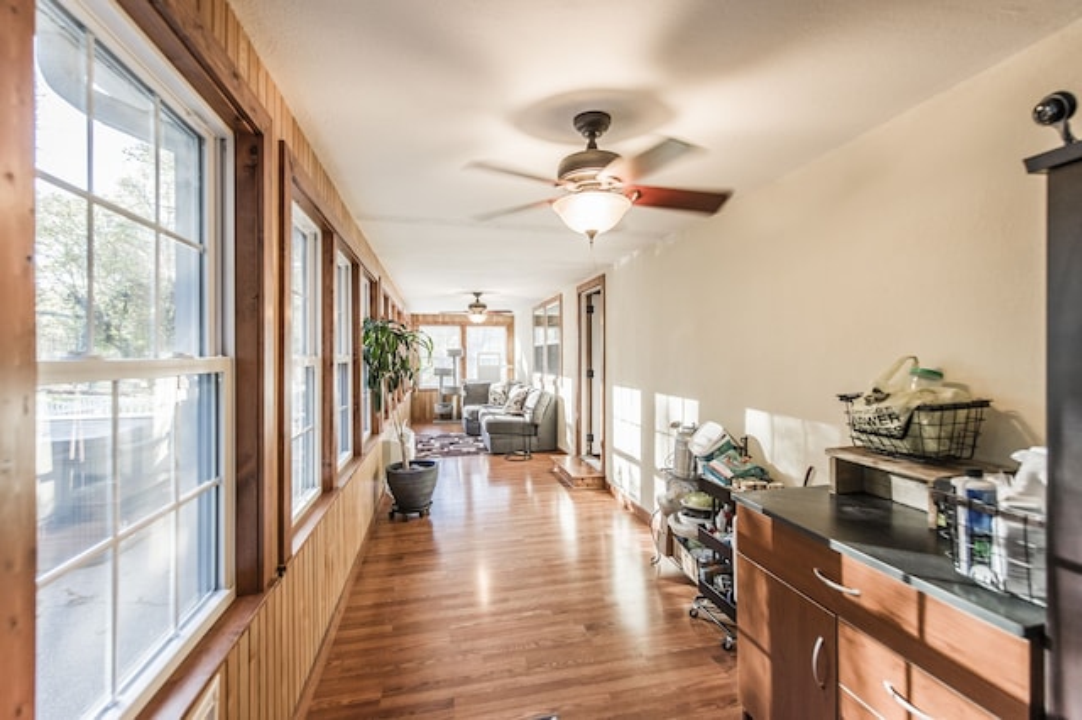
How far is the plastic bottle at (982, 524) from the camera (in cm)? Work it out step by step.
Opposite edges: (982, 478), (982, 583)
Real size ≈ 26.0 cm
Apparent size = 583 - 478 = 105 px
Focal length ≈ 480 px
Depth = focal length × real size / apparent size = 480 × 26.0 / 105 = 118.9 cm
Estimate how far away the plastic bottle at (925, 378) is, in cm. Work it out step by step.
Opposite edges: (910, 376), (944, 376)
Real size ≈ 12.0 cm
Apparent size = 944 - 910 = 34 px
Depth = focal length × real size / apparent size = 480 × 12.0 / 34 = 169.4 cm
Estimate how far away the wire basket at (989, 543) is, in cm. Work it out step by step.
Opposite edges: (940, 481), (1044, 605)
Real size ≈ 38.1 cm
Apparent size = √((1044 - 940)² + (605 - 481)²) = 162 px
Depth = focal length × real size / apparent size = 480 × 38.1 / 162 = 112.9 cm
